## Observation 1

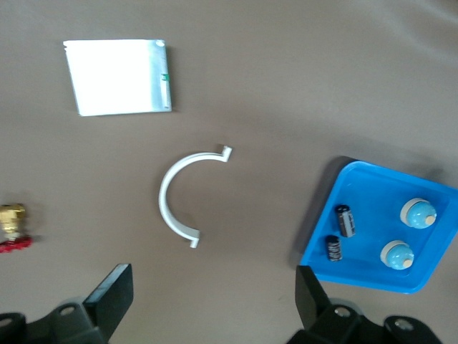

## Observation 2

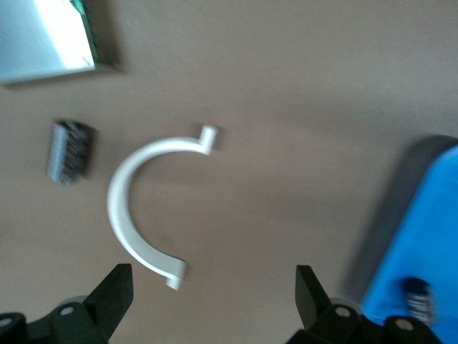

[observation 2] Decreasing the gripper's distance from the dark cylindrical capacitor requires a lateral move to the left.
